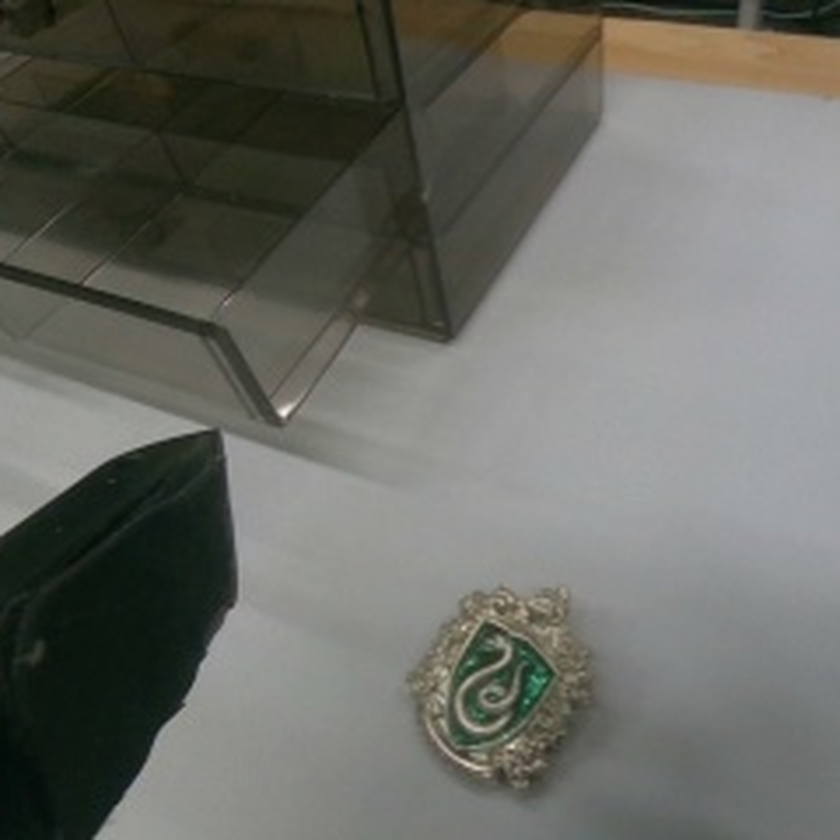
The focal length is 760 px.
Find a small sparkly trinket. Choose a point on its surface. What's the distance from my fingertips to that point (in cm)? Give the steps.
Where the fingertips would meet: at (583, 464), depth ≈ 11.2 cm
Small sparkly trinket: at (502, 680), depth ≈ 14.7 cm
Forward = object depth - fingertip depth = 14.7 - 11.2 = 3.5 cm
Right of the fingertips ≈ -1.3 cm
Down from the fingertips ≈ 4.4 cm
Distance = √(forward² + right² + down²) = √(3.5² + (-1.3)² + 4.4²) = 5.8 cm
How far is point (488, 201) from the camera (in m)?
0.218
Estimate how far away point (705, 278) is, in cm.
23.3
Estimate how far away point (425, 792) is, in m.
0.145
